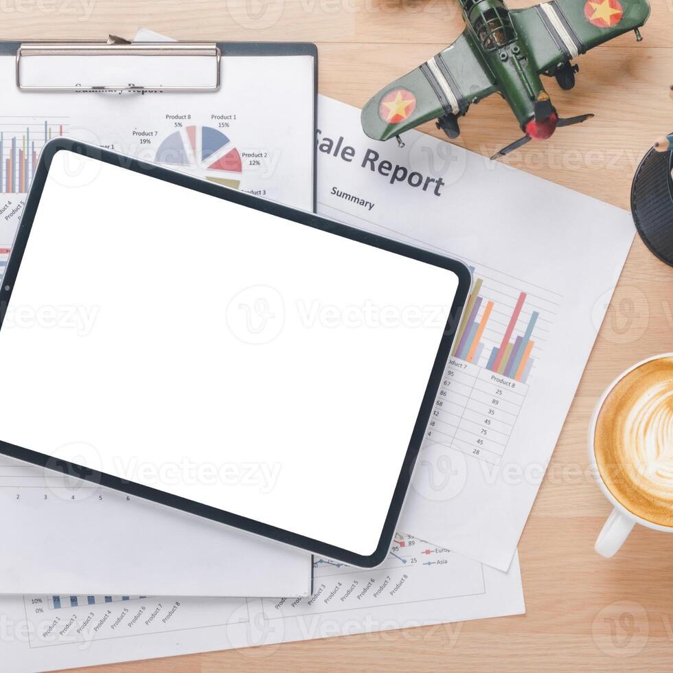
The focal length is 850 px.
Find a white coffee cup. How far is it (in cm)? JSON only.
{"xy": [619, 511], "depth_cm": 44.7}
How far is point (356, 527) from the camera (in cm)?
46.3
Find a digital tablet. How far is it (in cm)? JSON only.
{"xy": [216, 350], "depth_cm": 46.2}
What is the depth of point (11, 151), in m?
0.50
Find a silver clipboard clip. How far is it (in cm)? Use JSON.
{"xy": [124, 66], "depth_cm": 49.4}
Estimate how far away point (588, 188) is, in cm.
49.5
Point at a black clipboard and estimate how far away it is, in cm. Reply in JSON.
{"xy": [81, 88], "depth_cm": 49.4}
